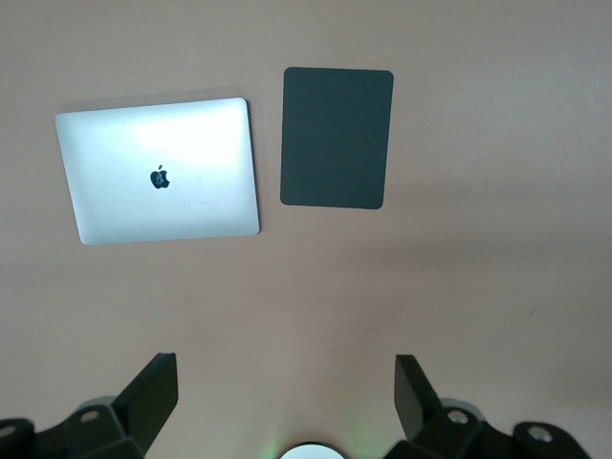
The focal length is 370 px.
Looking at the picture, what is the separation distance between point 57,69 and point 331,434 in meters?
0.771

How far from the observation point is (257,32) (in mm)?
543

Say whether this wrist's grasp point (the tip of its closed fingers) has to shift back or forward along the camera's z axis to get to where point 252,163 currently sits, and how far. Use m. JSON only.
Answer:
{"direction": "forward", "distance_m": 0.414}

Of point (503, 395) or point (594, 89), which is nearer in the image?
point (594, 89)

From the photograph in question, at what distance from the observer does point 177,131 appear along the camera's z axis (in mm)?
570

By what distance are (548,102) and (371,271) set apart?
0.370 meters

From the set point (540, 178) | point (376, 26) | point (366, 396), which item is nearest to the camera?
point (376, 26)

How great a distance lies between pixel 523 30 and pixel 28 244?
856 millimetres

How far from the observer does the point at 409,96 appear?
21.89 inches

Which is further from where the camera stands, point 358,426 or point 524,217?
point 358,426

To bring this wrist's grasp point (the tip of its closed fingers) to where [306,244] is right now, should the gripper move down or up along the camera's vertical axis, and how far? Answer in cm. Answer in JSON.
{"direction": "up", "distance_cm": 4.5}

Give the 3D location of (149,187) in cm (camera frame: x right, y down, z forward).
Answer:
(-25.6, -7.3, 59.2)

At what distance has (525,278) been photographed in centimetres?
61.3

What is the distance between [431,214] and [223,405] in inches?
19.98

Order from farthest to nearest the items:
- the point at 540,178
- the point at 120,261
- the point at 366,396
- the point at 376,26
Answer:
1. the point at 366,396
2. the point at 120,261
3. the point at 540,178
4. the point at 376,26

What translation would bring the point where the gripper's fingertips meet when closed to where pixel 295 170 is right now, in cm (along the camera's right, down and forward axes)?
(-1.0, -16.2, 42.1)

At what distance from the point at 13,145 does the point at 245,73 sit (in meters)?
0.394

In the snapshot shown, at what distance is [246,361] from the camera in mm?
663

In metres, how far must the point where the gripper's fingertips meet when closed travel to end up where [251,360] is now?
0.531

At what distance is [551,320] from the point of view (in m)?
0.628

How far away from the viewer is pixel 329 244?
610 millimetres

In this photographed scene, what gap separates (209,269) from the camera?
626mm

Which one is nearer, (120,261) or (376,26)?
(376,26)

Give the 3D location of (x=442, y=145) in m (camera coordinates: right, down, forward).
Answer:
(0.206, -0.136, 0.571)

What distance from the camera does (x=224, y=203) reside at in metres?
0.593

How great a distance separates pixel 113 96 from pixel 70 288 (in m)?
0.337

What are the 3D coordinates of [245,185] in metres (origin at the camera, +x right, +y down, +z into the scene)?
(-0.100, -0.077, 0.585)
